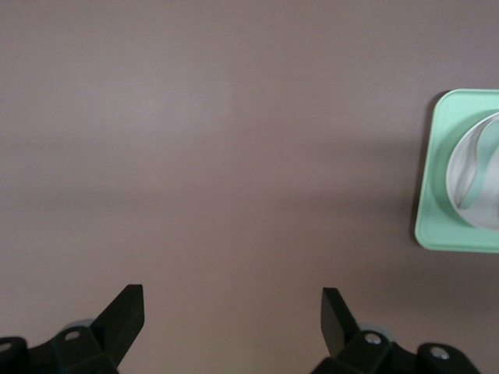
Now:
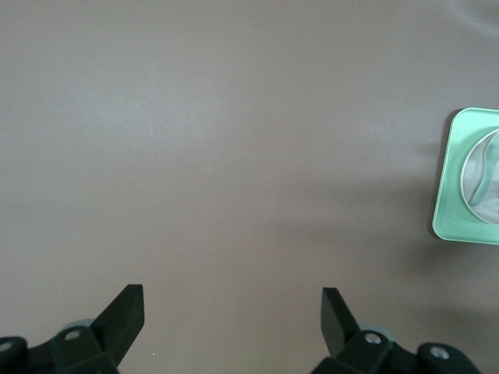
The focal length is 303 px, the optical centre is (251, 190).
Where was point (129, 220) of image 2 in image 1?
[75, 239]
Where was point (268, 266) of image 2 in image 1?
[228, 283]
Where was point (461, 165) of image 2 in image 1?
[448, 159]
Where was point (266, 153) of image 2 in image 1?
[213, 159]
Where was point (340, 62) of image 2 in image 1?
[291, 44]
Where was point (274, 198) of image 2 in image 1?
[226, 209]
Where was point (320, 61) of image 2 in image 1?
[266, 45]
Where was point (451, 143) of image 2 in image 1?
[435, 133]
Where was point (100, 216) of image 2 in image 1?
[45, 237]
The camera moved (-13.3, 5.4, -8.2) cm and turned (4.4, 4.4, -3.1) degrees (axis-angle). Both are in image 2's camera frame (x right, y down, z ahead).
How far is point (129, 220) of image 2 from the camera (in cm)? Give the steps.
Same point in image 1: (75, 239)
Lens distortion: small
With the camera's turn undone = (75, 239) rotated by (-4.4, -4.4, 3.1) degrees = (36, 255)
Disparity in x = 36 − 129 = -93 px
Pixels from centre = 36 − 251 = -215 px
Depth = (focal length × move right − pixels from centre × move ahead) ÷ disparity = (303 × (-13.3) − (-215) × (-8.2)) ÷ (-93) = (-4029.9 − 1763) ÷ (-93) = -5792.9 ÷ (-93) = 62.3 cm
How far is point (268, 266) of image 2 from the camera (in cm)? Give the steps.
Same point in image 1: (228, 283)
Lens distortion: small
With the camera's turn undone = (228, 283) rotated by (-4.4, -4.4, 3.1) degrees = (198, 308)
Disparity in x = 198 − 268 = -70 px
Pixels from centre = 198 − 251 = -53 px
Depth = (focal length × move right − pixels from centre × move ahead) ÷ disparity = (303 × (-13.3) − (-53) × (-8.2)) ÷ (-70) = (-4029.9 − 434.6) ÷ (-70) = -4464.5 ÷ (-70) = 63.8 cm
